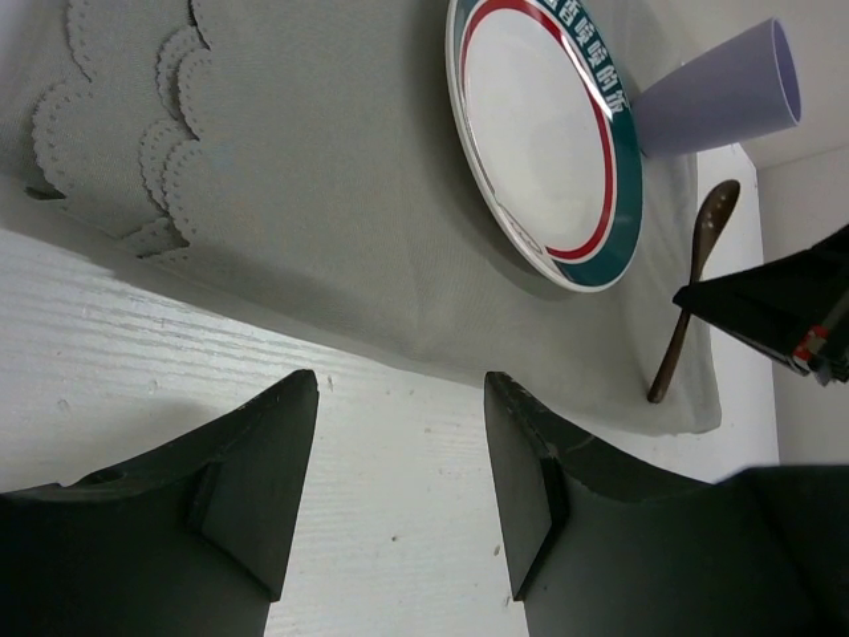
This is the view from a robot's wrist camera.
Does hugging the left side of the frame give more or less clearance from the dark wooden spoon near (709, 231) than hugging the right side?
more
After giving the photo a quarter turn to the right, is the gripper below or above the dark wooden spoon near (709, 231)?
above
